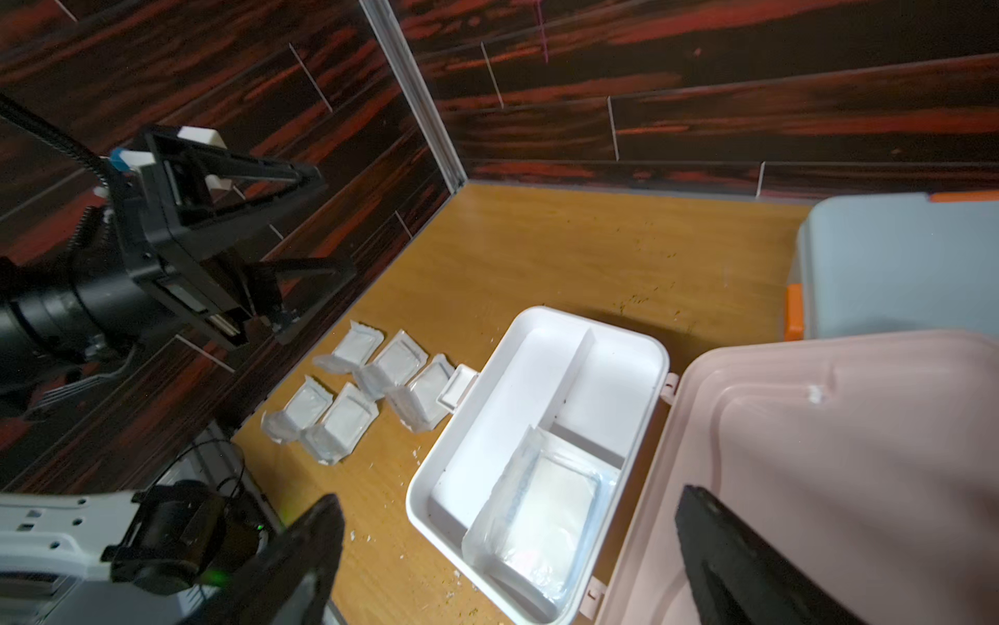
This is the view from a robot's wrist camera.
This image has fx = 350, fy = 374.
Along the tool's pointing axis, how far past the tip is the lid near [841, 439]? Give it in cm.
Answer:
8.3 centimeters
so is the lid near [841, 439] left of the tool tip or what
Answer:
No
